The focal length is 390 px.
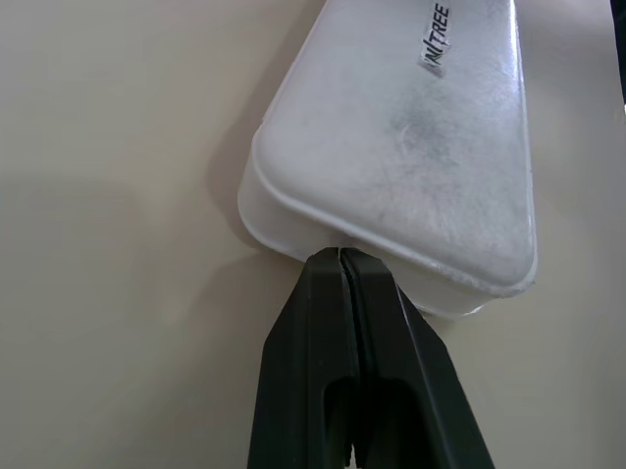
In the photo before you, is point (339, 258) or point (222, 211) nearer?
point (339, 258)

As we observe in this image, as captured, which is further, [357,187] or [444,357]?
[357,187]

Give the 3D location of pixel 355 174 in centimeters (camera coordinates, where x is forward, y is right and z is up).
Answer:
(9.4, 1.0, 1.5)

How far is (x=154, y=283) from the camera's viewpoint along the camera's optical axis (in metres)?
0.10

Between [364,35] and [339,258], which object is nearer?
[339,258]

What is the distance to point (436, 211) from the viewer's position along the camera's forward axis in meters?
0.10

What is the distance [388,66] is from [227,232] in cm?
7.0

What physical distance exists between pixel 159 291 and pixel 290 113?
2.30 inches

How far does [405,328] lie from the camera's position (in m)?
0.06

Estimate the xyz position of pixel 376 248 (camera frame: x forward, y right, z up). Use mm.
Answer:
(96, 16, -4)

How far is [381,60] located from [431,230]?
58 mm

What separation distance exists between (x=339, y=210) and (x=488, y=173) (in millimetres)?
48

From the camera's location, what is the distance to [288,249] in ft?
0.35

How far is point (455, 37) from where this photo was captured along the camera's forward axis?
136 millimetres

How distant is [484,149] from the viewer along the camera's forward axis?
4.44 inches

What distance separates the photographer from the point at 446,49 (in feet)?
0.43

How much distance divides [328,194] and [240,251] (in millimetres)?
38

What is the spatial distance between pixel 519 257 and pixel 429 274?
24 mm

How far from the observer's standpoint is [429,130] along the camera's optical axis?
109 mm

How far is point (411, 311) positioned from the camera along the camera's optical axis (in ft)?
0.23

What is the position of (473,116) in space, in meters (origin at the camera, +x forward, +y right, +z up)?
(0.119, 0.049, 0.037)
